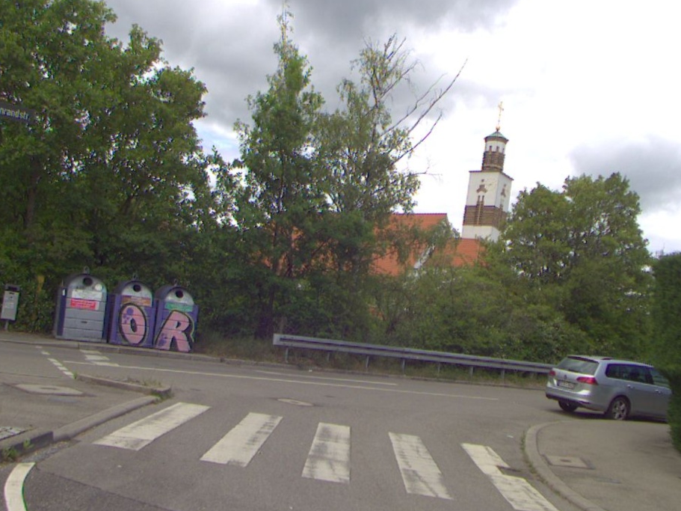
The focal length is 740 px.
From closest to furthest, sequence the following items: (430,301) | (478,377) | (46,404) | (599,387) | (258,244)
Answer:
(46,404) < (599,387) < (258,244) < (478,377) < (430,301)

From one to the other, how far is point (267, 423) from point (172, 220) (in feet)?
36.9

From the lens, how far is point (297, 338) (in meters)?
20.7

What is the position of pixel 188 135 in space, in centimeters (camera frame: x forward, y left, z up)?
(2154, 442, 333)

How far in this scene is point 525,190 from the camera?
3081 cm

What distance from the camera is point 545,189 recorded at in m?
29.7

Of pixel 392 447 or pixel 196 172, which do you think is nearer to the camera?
pixel 392 447

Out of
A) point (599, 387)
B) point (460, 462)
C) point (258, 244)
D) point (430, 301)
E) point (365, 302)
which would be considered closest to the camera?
point (460, 462)

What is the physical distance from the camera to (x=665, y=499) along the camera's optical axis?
817 centimetres

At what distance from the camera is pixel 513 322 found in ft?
84.8

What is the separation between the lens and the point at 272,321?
72.0 ft

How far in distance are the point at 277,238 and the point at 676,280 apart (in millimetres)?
12867

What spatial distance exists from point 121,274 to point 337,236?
624 cm

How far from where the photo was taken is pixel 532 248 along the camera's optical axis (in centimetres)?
3007

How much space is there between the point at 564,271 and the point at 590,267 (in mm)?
1685

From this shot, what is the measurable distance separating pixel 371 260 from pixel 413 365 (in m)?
3.65

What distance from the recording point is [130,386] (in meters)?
11.1

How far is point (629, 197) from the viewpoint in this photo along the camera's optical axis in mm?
28895

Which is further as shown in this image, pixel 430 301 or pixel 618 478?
pixel 430 301

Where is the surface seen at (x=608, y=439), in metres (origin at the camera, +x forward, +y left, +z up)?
(12.51, -4.58, -3.03)

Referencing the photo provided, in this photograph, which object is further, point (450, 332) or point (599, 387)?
point (450, 332)

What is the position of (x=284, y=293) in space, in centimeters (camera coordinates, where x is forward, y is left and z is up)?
(2106, 160, -106)

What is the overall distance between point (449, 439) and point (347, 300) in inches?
420
